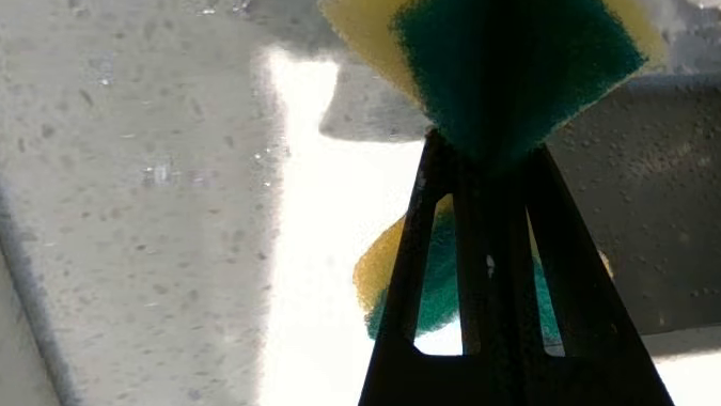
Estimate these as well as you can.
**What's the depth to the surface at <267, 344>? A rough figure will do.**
24 centimetres

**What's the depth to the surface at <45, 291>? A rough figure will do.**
22 centimetres

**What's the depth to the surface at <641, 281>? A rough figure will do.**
31 centimetres

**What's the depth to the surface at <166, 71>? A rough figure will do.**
18 centimetres

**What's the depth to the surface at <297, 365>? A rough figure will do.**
25 centimetres

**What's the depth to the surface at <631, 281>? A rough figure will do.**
30 centimetres

